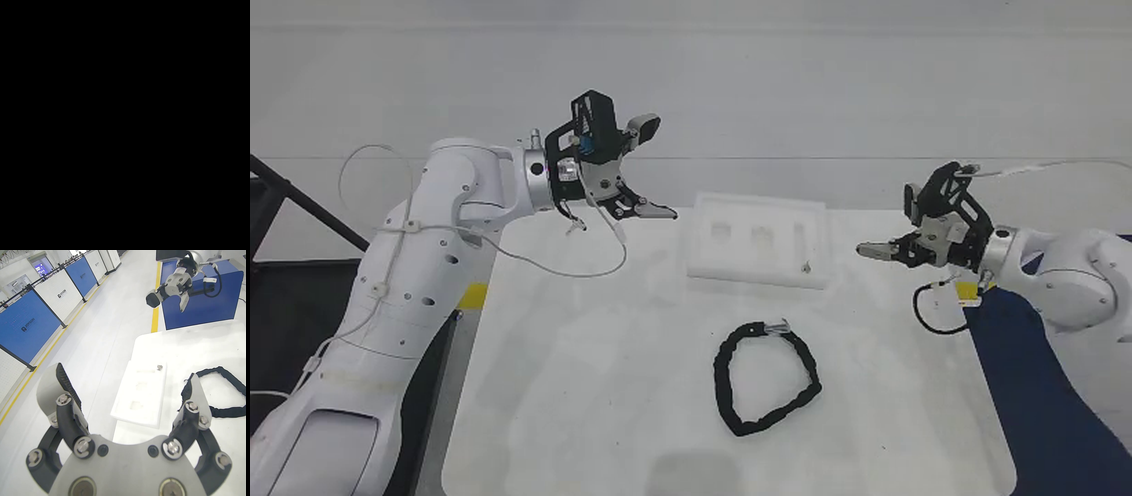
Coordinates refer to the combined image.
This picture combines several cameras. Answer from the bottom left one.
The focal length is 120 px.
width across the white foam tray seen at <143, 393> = 204 mm.
